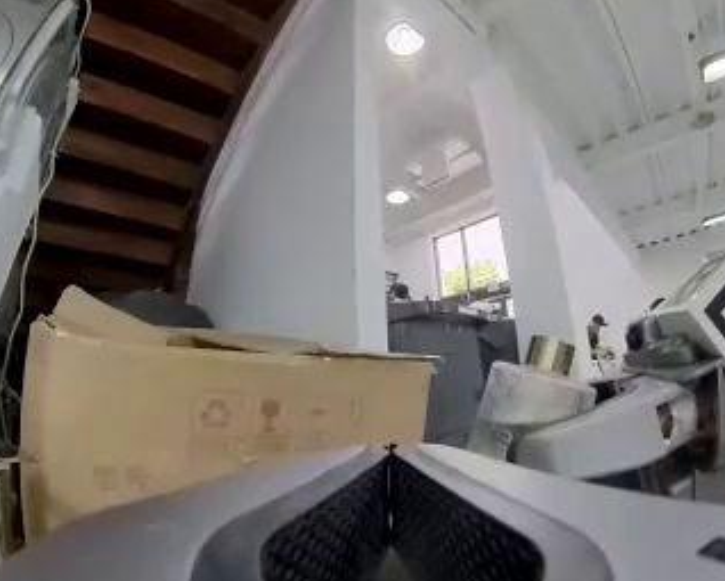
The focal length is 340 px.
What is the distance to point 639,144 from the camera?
7.353 feet

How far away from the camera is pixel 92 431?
0.893 ft

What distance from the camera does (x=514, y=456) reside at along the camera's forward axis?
16.0 centimetres

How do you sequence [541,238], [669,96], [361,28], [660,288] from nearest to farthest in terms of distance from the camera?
[361,28] → [541,238] → [669,96] → [660,288]

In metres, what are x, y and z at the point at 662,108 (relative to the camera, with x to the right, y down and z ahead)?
(2.388, -1.438, 1.956)

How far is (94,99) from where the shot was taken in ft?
4.086

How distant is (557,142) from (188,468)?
9.228ft

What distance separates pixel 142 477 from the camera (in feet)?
0.960

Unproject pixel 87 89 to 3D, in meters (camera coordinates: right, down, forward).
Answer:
(-1.295, -0.904, 1.219)

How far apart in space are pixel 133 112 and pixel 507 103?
185.1 cm

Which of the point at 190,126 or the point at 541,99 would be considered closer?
the point at 190,126

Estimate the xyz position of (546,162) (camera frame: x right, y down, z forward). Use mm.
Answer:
(891, -618, 1470)

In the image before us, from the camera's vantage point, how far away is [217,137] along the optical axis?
5.404ft

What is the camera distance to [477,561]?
6.6 cm

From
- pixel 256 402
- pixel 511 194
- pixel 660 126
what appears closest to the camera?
pixel 256 402

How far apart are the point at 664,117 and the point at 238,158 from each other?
10.816 ft

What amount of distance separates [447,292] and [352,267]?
344.8cm

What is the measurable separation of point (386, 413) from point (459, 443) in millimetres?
737

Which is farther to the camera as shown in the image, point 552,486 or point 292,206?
point 292,206

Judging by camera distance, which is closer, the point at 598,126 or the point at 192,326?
the point at 192,326

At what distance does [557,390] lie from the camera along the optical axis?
0.538 ft

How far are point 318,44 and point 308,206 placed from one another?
0.849 metres

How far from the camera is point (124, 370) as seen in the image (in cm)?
29.6
